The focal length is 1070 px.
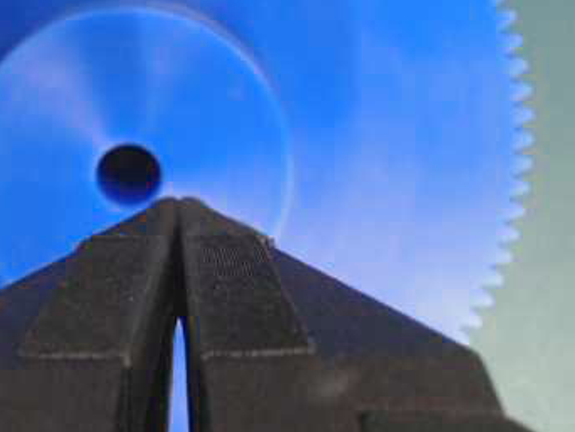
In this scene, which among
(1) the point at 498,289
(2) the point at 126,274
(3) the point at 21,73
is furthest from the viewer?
(1) the point at 498,289

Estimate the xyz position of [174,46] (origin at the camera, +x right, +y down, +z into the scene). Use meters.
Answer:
(-0.022, -0.033, 0.204)

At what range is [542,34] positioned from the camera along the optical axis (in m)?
0.23

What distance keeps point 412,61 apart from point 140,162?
0.06 m

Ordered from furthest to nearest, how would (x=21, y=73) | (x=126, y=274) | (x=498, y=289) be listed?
(x=498, y=289) > (x=21, y=73) > (x=126, y=274)

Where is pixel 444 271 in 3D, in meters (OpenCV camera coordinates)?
(0.033, 0.012, 0.232)

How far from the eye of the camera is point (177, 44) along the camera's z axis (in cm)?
20.4

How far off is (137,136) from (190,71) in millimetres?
16

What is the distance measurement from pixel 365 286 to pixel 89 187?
6.4 cm

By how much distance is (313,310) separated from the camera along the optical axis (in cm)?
11.0

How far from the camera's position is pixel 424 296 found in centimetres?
23.3

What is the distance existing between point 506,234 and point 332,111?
4.7 cm

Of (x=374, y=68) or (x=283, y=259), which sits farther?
(x=374, y=68)

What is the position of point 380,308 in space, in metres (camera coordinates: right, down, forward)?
(0.009, 0.009, 0.111)

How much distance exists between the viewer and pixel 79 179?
207 mm

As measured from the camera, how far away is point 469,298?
0.771 ft

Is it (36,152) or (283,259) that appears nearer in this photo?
(283,259)

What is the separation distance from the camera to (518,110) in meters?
0.23

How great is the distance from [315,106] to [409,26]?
0.082 ft

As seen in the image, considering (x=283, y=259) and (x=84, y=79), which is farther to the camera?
(x=84, y=79)

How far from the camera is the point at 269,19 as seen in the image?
0.699ft

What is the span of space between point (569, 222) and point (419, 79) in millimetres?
54

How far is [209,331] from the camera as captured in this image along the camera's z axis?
10.6 cm
